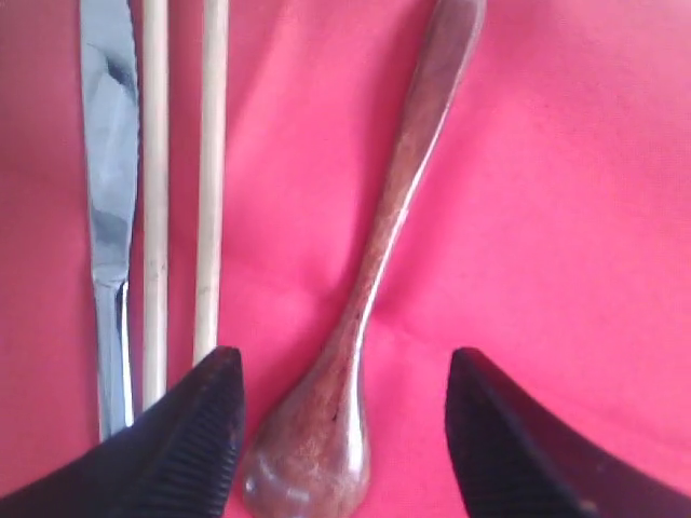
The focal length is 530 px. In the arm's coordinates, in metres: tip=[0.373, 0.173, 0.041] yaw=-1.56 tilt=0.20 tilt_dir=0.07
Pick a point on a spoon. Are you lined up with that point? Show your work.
Spoon: pixel (306, 463)
Going straight down, the gripper lands at: (347, 320)
Offset right in the picture ≈ -0.011 m
Offset up in the picture ≈ -0.041 m
Picture right, in the arm's axes = (cos(yaw), sin(yaw)) = (cos(-1.56), sin(-1.56)) = (0.011, -1.000)
Picture up, in the arm's axes = (-sin(yaw), cos(yaw)) = (1.000, 0.011)
Move = offset right × picture right + offset up × picture up = -0.011 × (0.011, -1.000) + (-0.041) × (1.000, 0.011) = (-0.041, 0.011) m
Goal = tip + move = (0.373, 0.173) + (-0.041, 0.011) = (0.332, 0.184) m
Distance to move = √((-0.041)² + 0.011²) = 0.042 m
Lined up (within 0.02 m)? 0.042 ≥ 0.02, so no
